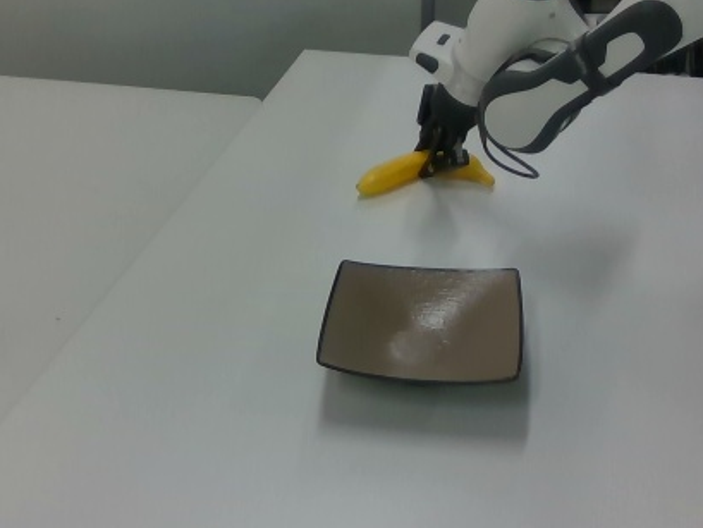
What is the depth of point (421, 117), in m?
1.48
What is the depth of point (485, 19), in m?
1.23
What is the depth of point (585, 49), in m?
1.10
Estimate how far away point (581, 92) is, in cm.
112.7
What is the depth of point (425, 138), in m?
1.49
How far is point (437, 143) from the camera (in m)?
1.44
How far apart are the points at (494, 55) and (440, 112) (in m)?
0.14
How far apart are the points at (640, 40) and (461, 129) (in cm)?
35.1
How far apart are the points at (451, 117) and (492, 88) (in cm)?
17.5
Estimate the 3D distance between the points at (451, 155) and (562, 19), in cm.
25.5
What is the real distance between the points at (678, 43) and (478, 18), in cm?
25.8
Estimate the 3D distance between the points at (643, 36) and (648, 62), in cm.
2.9
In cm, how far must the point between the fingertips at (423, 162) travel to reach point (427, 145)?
2.5
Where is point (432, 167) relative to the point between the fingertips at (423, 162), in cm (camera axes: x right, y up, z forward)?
0.6, -1.3, -3.8
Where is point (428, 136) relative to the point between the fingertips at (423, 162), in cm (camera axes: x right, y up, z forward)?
0.3, 3.2, -2.6
